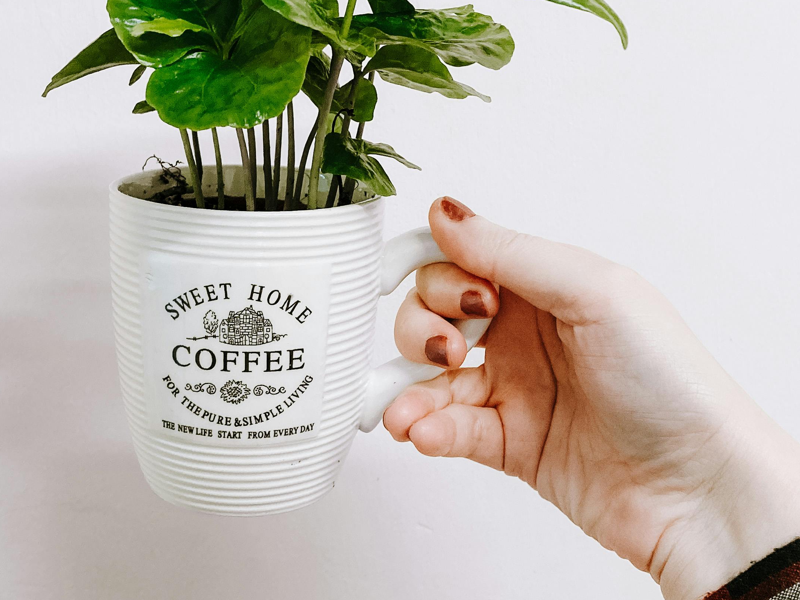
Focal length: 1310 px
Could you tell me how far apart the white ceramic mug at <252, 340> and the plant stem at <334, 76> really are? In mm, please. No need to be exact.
86
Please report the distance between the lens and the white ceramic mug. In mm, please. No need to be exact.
398
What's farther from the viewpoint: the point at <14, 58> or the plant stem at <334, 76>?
point at <14, 58>
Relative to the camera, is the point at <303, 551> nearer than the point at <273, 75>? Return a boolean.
False
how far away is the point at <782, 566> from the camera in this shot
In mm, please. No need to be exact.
430
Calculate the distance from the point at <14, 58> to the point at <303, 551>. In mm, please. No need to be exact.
255
